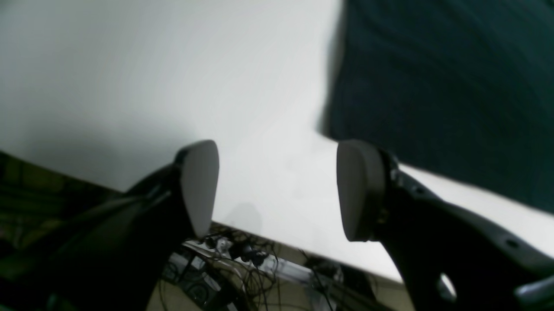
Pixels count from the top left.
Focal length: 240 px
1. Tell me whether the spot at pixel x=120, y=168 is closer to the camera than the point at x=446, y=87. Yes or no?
yes
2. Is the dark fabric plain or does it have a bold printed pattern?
It looks plain, with no bold printed pattern visible.
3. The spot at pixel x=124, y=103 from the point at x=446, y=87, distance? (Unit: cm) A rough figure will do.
Approximately 32 cm.
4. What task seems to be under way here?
The gripper seems to be about to handle or fold a piece of cloth.
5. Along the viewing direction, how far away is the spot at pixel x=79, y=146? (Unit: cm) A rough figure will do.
Roughly 19 cm.
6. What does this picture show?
Two dark gripper fingers reach over a white surface with a piece of dark cloth on it, and a jumble of cables and equipment is visible below the surface's edge.
